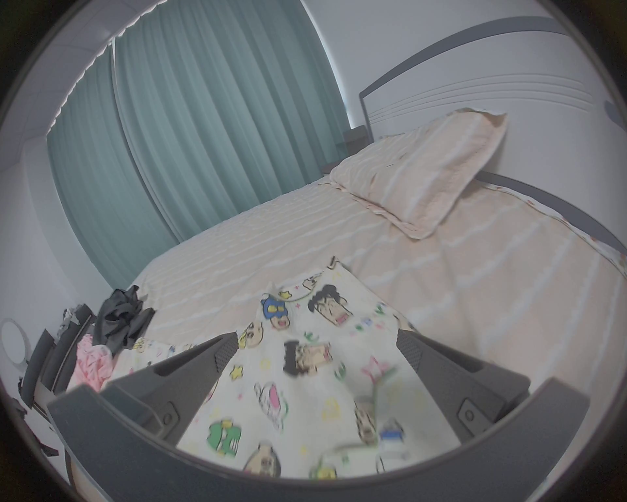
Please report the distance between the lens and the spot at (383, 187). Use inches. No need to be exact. 15
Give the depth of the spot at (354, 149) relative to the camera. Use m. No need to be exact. 1.20
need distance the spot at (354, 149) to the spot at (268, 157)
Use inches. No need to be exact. 27
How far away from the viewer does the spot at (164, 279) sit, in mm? 591
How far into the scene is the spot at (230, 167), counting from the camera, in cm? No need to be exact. 115
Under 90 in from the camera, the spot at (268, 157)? yep
